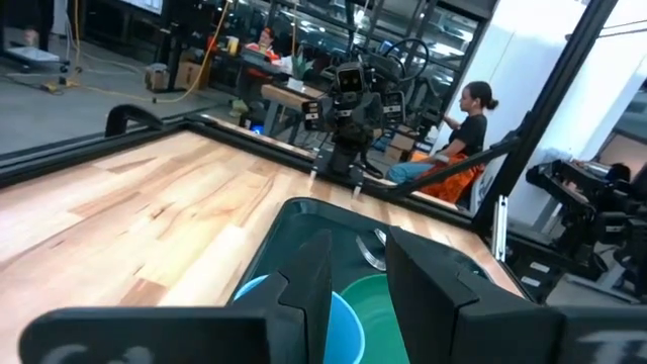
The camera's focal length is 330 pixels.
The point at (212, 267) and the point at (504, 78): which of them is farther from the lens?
The point at (504, 78).
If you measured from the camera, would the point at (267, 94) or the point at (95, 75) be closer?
The point at (267, 94).
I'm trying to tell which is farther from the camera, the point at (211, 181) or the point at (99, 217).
The point at (211, 181).
